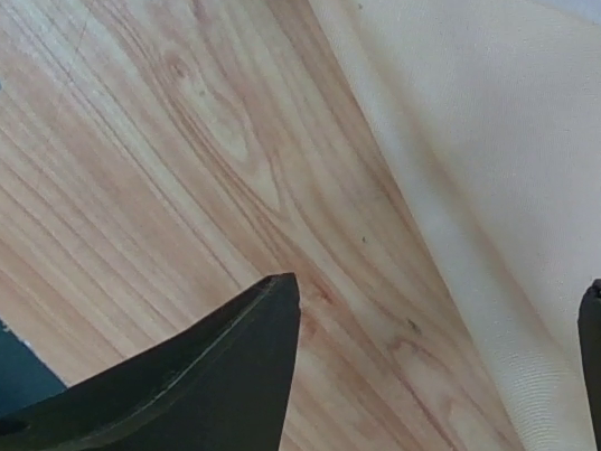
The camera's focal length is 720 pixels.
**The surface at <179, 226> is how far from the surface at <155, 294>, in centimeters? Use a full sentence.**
In the real scene, the surface at <155, 294> and the surface at <179, 226> are separated by 1.9 centimeters, point to point.

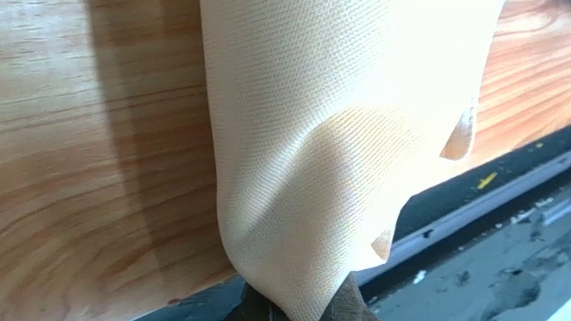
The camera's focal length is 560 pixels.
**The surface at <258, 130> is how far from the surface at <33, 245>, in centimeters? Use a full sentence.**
In the real scene, the surface at <33, 245> and the surface at <258, 130> are separated by 4.7 centimeters, point to point.

